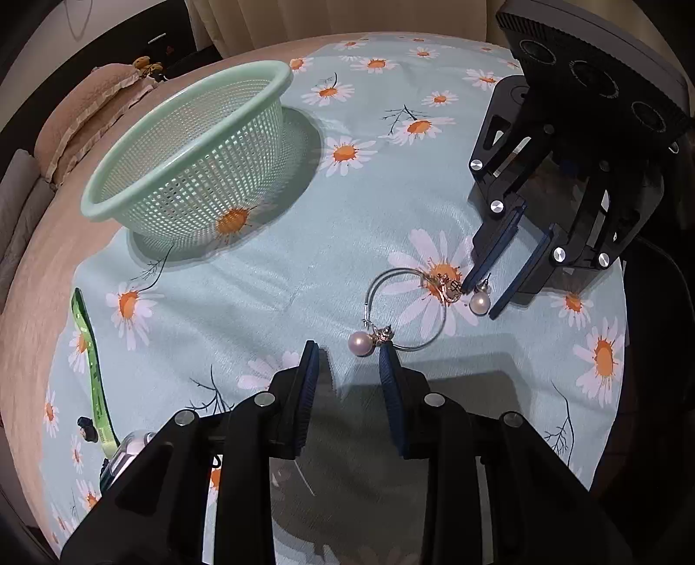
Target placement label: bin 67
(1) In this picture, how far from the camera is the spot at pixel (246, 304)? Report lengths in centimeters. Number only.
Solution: 14.5
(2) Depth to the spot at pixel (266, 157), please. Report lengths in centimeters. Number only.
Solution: 17.4
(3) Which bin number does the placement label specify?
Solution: The placement label specifies bin 67.
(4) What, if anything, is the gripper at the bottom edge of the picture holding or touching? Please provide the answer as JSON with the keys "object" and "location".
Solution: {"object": "thin metallic ring-shaped piece of jewellery with pearl-like beads", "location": "at the tips of the gripper's fingers"}
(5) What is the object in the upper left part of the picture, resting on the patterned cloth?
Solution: It is a pale green perforated plastic basket.
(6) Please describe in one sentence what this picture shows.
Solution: Two black robotic grippers are positioned over a table covered with a light blue, daisy-patterned cloth, on which there are a thin ring-shaped piece of jewellery with pearl-like beads and a pale green perforated basket.
